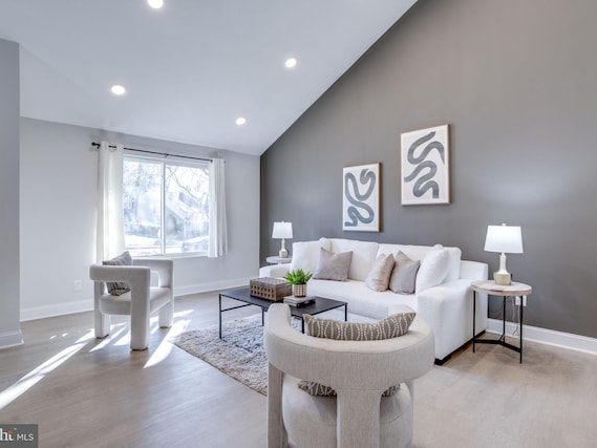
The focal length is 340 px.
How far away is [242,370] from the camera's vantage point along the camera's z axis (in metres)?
2.72

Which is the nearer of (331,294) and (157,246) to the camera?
(331,294)

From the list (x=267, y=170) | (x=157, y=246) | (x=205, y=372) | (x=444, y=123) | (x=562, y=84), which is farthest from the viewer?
(x=267, y=170)

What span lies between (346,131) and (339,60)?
0.96 meters

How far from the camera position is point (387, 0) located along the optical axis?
13.3ft

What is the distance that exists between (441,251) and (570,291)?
4.08 ft

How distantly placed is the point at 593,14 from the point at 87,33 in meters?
4.67

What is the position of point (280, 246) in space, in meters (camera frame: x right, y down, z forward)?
(-0.31, 0.39, 6.06)

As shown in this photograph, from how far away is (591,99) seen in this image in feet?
10.1

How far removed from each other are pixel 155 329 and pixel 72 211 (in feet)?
6.54

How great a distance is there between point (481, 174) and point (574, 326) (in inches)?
67.0

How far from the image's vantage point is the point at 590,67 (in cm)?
307

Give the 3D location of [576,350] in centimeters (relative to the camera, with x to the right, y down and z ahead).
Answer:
(256, 117, 314)

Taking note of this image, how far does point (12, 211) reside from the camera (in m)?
3.32

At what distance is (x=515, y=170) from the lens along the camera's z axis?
11.5 ft

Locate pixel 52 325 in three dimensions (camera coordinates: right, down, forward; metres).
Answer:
(-2.77, 1.15, 3.90)

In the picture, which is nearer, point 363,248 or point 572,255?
point 572,255

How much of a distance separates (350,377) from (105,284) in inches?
124

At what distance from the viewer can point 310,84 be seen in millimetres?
4975

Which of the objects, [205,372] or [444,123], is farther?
[444,123]

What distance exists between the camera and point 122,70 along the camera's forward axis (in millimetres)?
3823

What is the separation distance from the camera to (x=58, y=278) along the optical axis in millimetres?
4337

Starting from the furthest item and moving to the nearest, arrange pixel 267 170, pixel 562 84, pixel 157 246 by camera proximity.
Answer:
pixel 267 170 → pixel 157 246 → pixel 562 84
